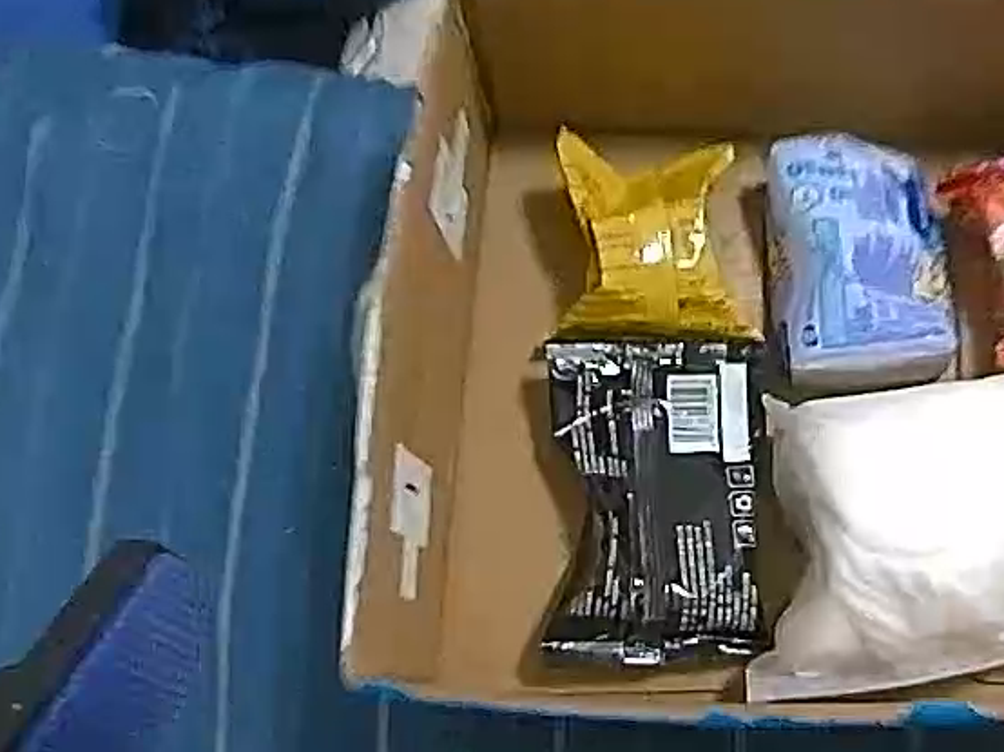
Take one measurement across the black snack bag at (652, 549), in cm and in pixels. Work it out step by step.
Real size ≈ 12.3 cm
Endpoints: (652, 337), (652, 665)
Size in pixels = 665 − 337 = 328 px
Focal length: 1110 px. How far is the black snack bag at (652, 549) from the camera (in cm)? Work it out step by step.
Distance = focal length × real size / size in pixels = 1110 × 12.3 / 328 = 41.6 cm
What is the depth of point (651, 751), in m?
0.38
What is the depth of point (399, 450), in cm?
35.5
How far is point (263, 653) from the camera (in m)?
0.39
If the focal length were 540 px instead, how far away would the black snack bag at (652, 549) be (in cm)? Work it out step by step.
Distance = focal length × real size / size in pixels = 540 × 12.3 / 328 = 20.2 cm
